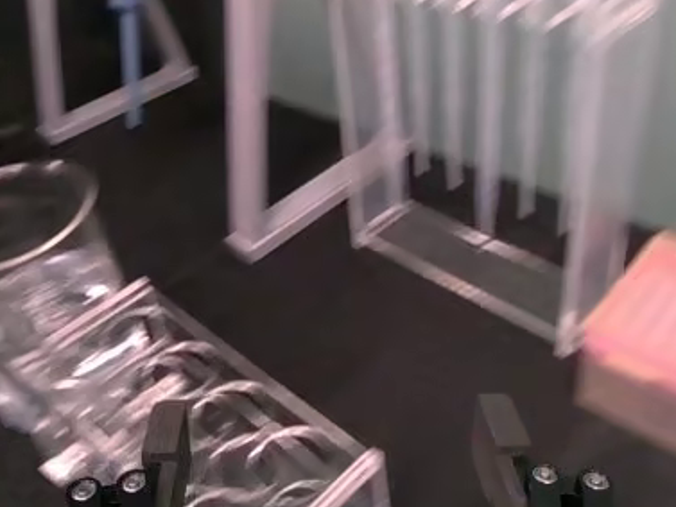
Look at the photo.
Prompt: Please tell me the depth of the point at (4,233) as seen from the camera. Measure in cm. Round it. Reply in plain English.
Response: 37 cm from the camera.

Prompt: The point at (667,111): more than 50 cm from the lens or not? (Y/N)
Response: Y

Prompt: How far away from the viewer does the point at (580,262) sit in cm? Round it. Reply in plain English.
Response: Roughly 35 cm.

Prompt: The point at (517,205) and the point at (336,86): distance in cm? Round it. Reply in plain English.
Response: Estimated: 59 cm.

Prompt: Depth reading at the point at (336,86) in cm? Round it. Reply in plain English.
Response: Its depth is about 102 cm.

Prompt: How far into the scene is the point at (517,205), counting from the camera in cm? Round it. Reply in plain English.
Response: The depth is 48 cm.

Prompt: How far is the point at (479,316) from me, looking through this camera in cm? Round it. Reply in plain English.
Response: The depth is 41 cm.

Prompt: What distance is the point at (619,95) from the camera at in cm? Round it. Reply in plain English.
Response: Depth: 30 cm.

